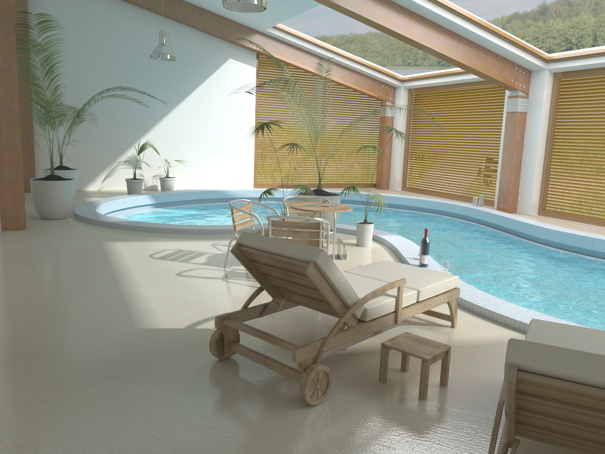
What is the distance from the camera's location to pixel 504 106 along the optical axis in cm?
1187

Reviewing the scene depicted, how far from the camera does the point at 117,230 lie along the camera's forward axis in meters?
7.81

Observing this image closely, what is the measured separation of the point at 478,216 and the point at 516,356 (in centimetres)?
1033

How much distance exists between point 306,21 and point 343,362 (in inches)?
778

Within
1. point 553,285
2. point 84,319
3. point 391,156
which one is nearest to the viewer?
point 84,319

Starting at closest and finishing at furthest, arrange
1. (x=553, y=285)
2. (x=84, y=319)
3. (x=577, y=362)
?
(x=577, y=362) → (x=84, y=319) → (x=553, y=285)

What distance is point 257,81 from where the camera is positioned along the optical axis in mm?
14306

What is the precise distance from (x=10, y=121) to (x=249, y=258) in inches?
222

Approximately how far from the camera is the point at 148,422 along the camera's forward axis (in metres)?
2.69

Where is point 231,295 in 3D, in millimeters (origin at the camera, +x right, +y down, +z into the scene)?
(-655, 638, 4860)

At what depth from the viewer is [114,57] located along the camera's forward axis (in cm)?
1254

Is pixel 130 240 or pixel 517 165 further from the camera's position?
pixel 517 165

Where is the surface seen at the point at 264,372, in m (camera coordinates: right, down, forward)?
(-0.24, 0.92, 3.31)

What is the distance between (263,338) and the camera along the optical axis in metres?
3.06

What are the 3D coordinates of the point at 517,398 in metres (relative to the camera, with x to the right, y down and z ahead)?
(0.72, 0.57, 1.76)

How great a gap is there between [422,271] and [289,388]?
5.43 feet

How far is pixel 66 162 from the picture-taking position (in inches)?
492

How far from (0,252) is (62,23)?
7.82 metres

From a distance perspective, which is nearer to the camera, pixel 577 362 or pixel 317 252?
pixel 577 362

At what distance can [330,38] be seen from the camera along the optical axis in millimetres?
20870

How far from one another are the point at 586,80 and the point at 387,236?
6.11 m

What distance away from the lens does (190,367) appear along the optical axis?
3.33 metres

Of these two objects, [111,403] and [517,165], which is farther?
[517,165]
